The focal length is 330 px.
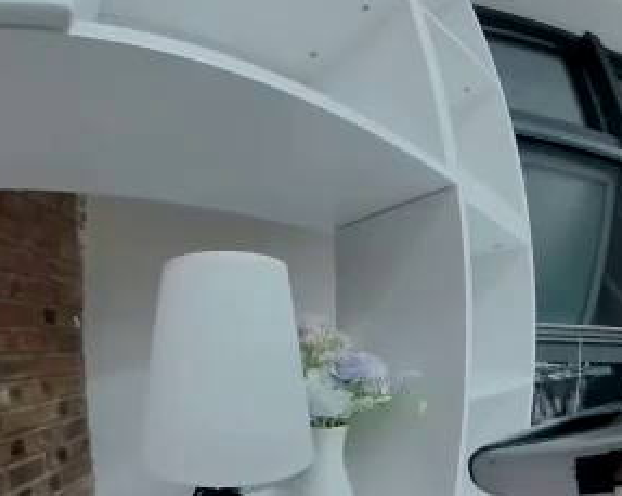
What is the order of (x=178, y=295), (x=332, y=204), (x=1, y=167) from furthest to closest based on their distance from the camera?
(x=332, y=204), (x=1, y=167), (x=178, y=295)

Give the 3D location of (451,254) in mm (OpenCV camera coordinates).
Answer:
(167, 2, 394)

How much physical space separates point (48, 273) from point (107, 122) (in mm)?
604

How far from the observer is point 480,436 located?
0.528 m

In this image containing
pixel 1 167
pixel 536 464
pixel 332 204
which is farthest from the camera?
pixel 332 204

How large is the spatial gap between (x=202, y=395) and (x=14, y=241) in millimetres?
661

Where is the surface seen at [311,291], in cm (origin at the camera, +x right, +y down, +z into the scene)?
(0.1, 11.3, 87.7)

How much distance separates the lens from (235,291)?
226mm

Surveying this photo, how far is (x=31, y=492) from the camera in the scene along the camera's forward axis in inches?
15.68

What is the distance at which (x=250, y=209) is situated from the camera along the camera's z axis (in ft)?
1.540

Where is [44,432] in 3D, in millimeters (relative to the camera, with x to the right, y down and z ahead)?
(-595, 370, 497)

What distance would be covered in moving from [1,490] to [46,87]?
0.695 m

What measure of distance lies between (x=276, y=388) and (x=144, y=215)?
0.778 metres

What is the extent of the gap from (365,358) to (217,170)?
0.899 feet

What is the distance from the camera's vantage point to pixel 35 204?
624 millimetres

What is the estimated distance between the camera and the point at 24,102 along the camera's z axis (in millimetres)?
201

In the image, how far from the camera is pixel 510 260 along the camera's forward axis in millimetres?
579

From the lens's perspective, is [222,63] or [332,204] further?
[332,204]

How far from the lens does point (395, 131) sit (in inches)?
18.43

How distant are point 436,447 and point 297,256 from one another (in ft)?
2.035

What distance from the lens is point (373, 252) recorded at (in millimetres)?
489

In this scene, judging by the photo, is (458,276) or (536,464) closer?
(536,464)

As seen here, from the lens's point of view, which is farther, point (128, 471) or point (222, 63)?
point (128, 471)
